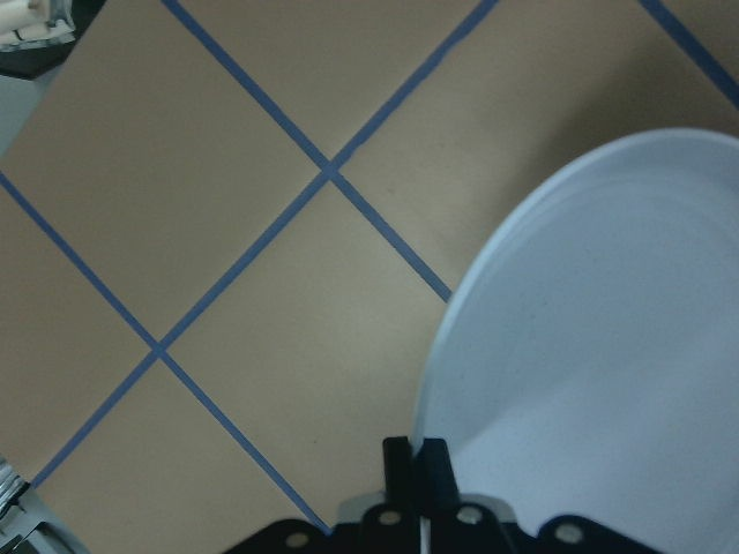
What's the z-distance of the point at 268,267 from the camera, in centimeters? About 45.5 centimetres.
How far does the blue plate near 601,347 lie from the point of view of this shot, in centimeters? The depth is 21.7 centimetres.
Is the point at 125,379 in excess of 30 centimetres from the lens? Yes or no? Yes
